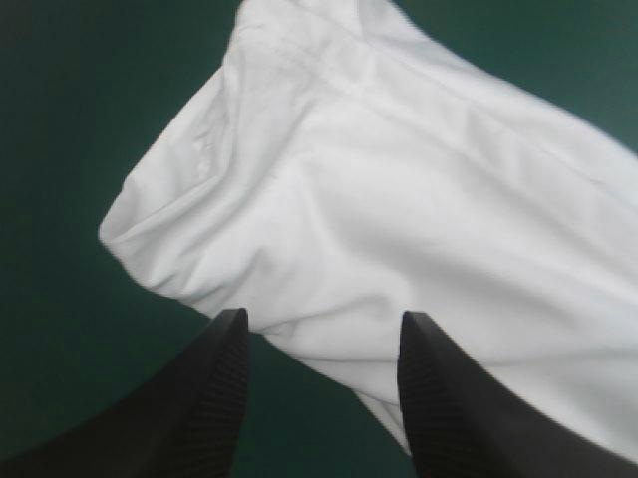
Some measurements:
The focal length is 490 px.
[INFO] the T-shirt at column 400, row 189 approach-axis distance ahead of gripper (inches): 5
[INFO] the T-shirt left-right relation to gripper: right
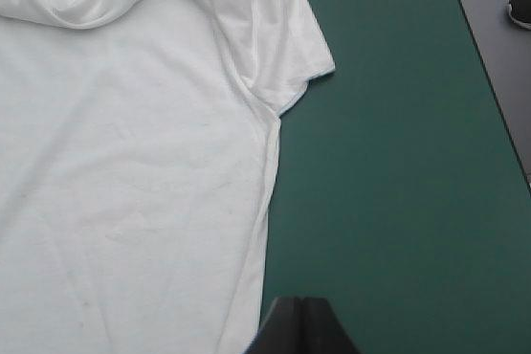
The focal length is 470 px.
[INFO] the sleeve at column 276, row 57 approach-axis distance ahead of gripper (inches): 12
[INFO] the sleeve at column 276, row 57 left-right relation to gripper: left
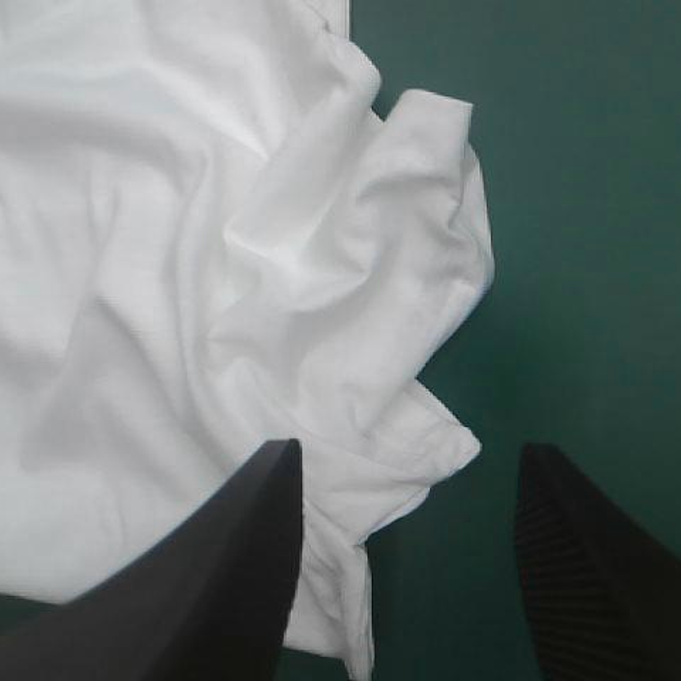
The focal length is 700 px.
[INFO] the rumpled T-shirt at column 163, row 213 approach-axis distance ahead of gripper (inches): 7
[INFO] the rumpled T-shirt at column 163, row 213 left-right relation to gripper: left
